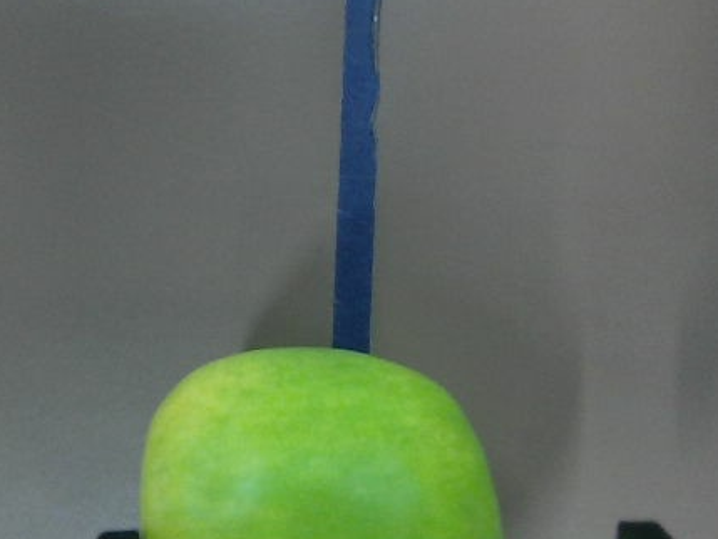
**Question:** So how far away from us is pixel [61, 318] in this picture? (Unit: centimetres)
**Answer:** Maybe 21.6 centimetres.

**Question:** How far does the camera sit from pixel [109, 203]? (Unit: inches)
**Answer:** The depth is 8.4 inches.

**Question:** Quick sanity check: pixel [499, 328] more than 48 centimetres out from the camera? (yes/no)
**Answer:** no

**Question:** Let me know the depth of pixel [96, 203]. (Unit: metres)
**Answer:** Approximately 0.214 metres.

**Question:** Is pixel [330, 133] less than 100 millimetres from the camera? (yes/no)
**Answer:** no

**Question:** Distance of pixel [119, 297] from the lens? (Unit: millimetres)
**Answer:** I'd estimate 214 millimetres.

